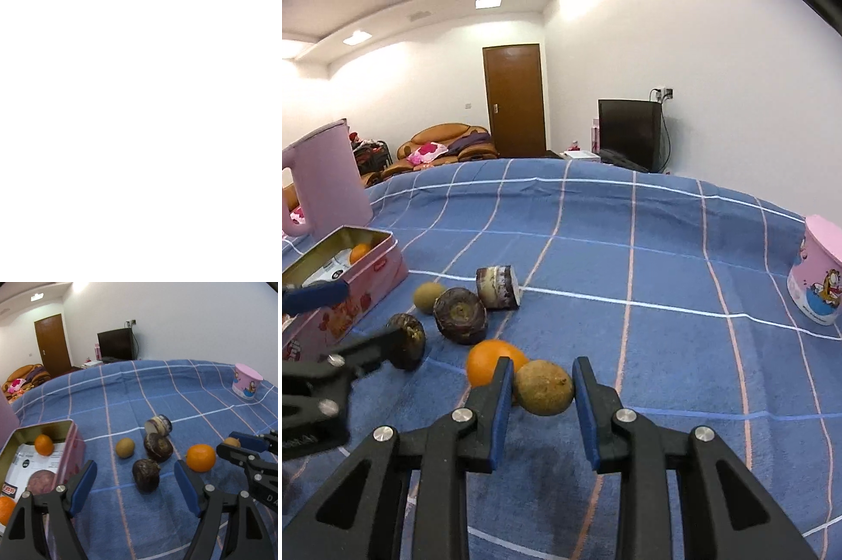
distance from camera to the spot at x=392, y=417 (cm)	12.5
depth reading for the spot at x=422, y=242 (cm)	30.1
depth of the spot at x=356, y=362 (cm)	8.8
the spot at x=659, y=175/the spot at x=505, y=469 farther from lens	spot at x=659, y=175
